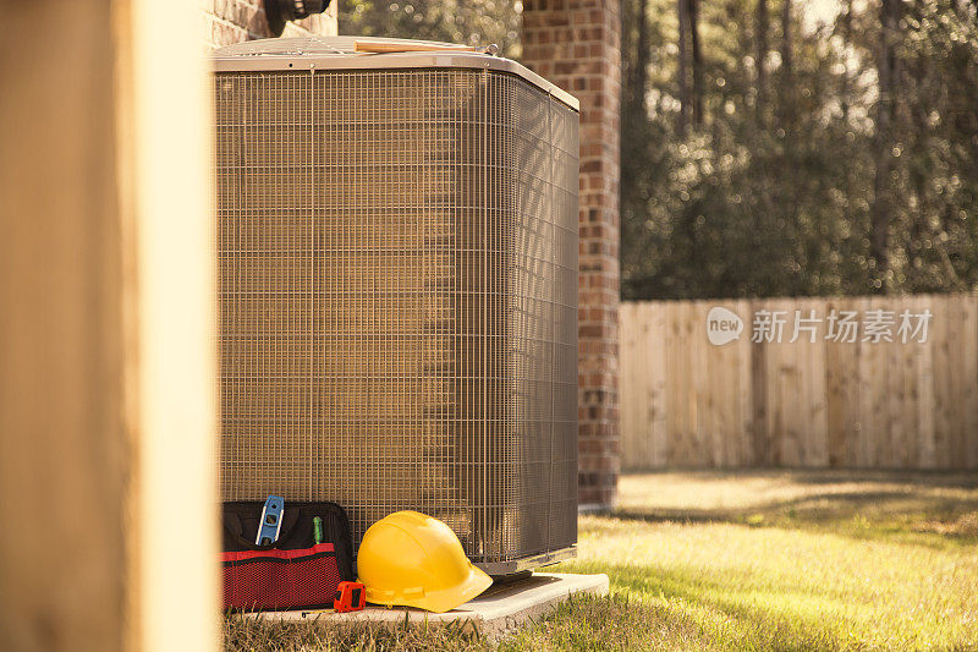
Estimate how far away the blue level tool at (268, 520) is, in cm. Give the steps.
Opposite edges: (276, 495), (265, 546)
Physical size across the line of sight ≈ 16.7 cm
Size in pixels = √((276 - 265)² + (546 - 495)²) = 52 px
Focal length ≈ 2360 px
Depth = focal length · physical size / size in pixels = 2360 · 16.7 / 52 = 757.9 cm
